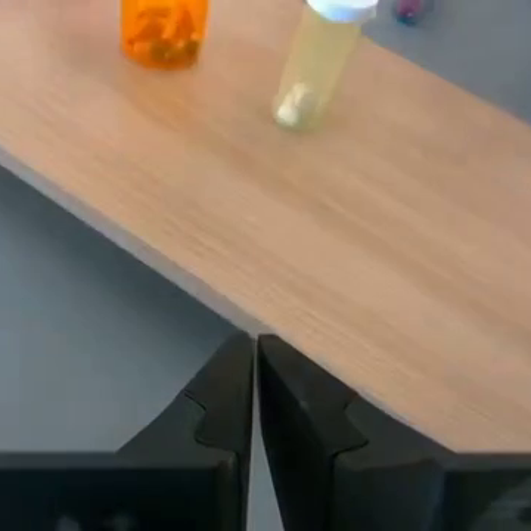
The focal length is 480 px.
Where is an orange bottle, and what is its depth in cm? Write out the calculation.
Pixel: (164, 22)
Edge pixels: (123, 34), (204, 34)
Size in the image = 204 − 123 = 81 px
Physical size ≈ 3.7 cm
Depth = focal length × physical size ÷ size in the image = 480 × 3.7 ÷ 81 = 21.9 cm
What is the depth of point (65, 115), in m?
0.199
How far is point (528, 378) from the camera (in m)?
0.171
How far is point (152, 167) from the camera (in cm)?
19.2
